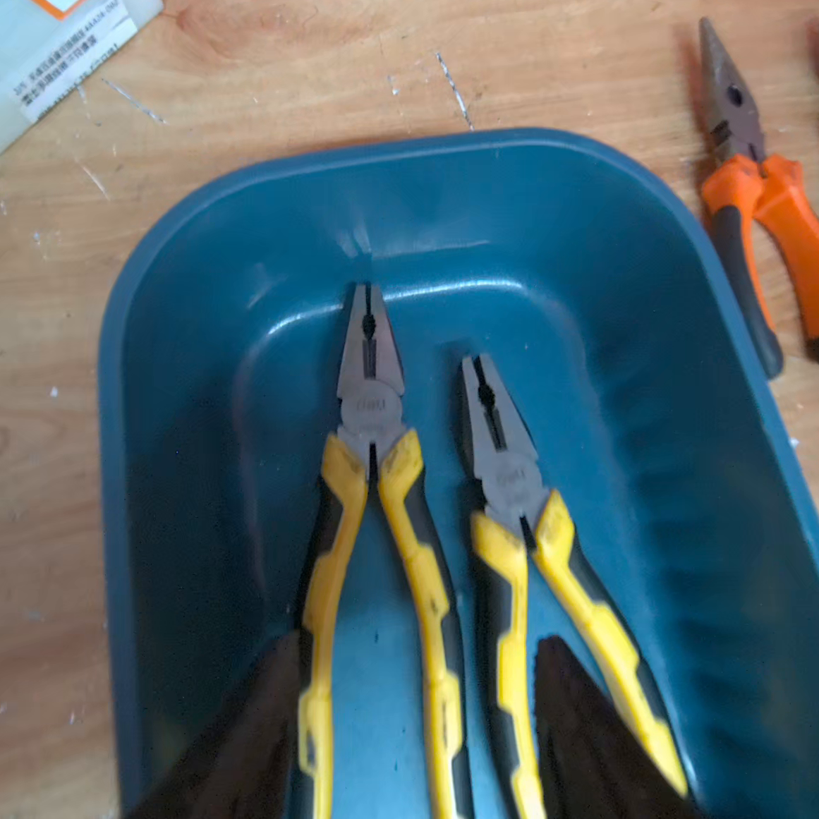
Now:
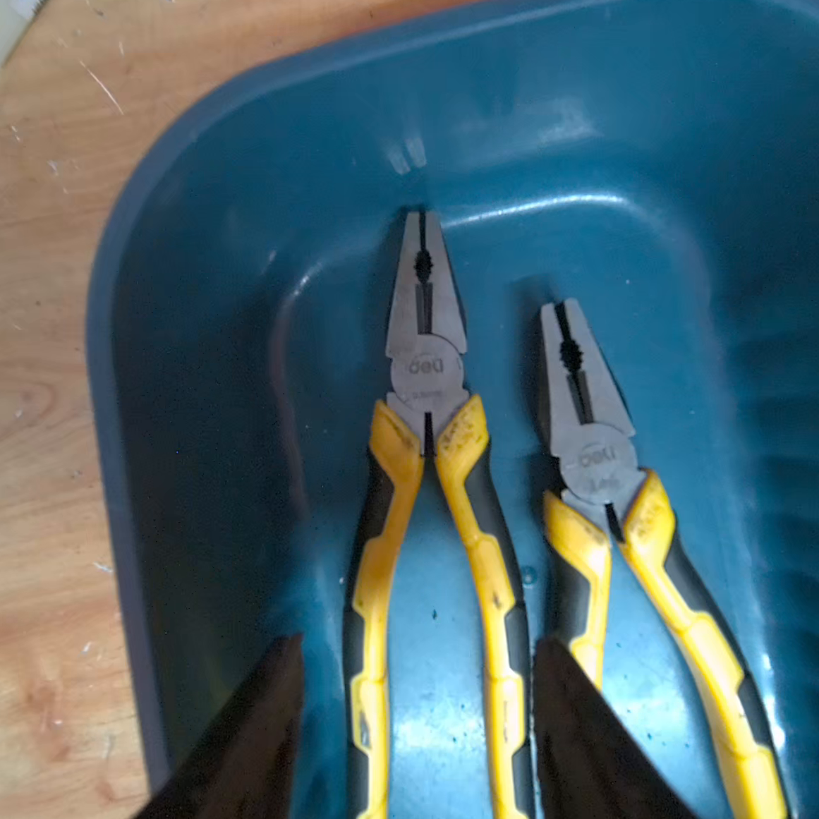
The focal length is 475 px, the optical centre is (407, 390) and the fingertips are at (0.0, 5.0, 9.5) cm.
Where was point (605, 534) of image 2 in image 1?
[521, 542]
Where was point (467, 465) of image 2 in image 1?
[405, 486]
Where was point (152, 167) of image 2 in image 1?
[161, 232]
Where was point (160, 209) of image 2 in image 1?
[163, 266]
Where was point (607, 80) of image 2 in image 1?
[499, 199]
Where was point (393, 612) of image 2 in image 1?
[339, 632]
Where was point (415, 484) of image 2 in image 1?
[361, 505]
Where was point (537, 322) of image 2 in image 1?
[459, 371]
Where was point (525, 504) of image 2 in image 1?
[454, 525]
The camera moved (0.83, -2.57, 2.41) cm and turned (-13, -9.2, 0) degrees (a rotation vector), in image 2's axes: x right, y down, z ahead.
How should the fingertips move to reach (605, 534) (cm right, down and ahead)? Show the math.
Same point in image 1: (521, 542)
Lens distortion: small
Without the rotation = (521, 542) rotated by (13, 9.2, 0) degrees = (598, 434)
Shift in y = 434 - 534 = -100 px
Pixels from centre = 434 - 390 = 44 px
Depth = (focal length × move down - pixels from centre × move ahead) / shift = (475 × (-2.57) - 44 × 2.41) / (-100) = (-1220.75 - 106.04) / (-100) = -1326.79 / (-100) = 13.3 cm
Right of the camera ≈ 5.5 cm
Down from the camera ≈ 3.8 cm
Offset = (right, down, depth) - fingertips = (5.5, 3.8, 13.3) - (0.0, 5.0, 9.5) = (5.5, -1.2, 3.8) cm
Between the fingers? no
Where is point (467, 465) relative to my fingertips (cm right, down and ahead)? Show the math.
Same point in image 1: (405, 486)
Lens distortion: small
Without the rotation = (405, 486) rotated by (13, 9.2, 0) degrees = (481, 377)
Shift in y = 377 - 465 = -88 px
Pixels from centre = 377 - 390 = -13 px
Depth = (focal length × move down - pixels from centre × move ahead) / shift = (475 × (-2.57) - (-13) × 2.41) / (-88) = (-1220.75 - (-31.33)) / (-88) = -1189.42 / (-88) = 13.5 cm
Right of the camera = (x - centre x) × depth / focal length = (467 - 407) × 13.5 / 475 = 1.7 cm
Down from the camera = (y - centre y) × depth / focal length = (465 - 390) × 13.5 / 475 = 2.1 cm
Offset = (right, down, depth) - fingertips = (1.7, 2.1, 13.5) - (0.0, 5.0, 9.5) = (1.7, -2.9, 4.0) cm
Between the fingers? no
